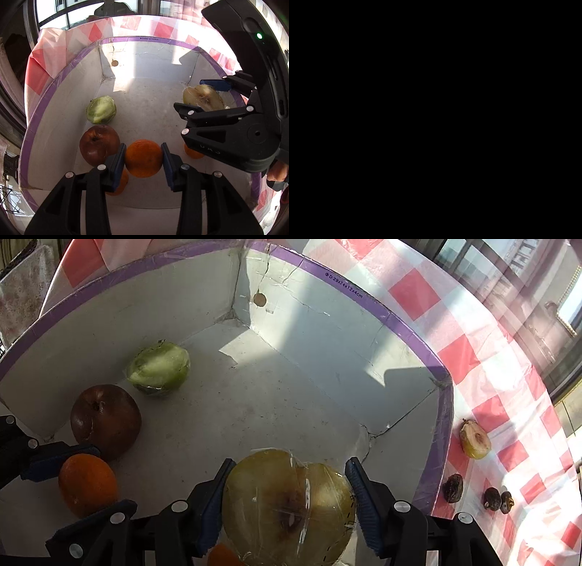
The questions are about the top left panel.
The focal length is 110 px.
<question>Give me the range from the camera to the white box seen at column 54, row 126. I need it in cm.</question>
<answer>12.0 centimetres</answer>
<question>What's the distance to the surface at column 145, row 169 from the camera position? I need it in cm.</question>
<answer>8.9 centimetres</answer>
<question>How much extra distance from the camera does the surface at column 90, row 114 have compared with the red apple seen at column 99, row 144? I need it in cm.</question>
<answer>5.0 centimetres</answer>
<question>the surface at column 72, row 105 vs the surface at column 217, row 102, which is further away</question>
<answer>The surface at column 72, row 105</answer>
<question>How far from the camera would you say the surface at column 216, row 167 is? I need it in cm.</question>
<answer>16.2 centimetres</answer>
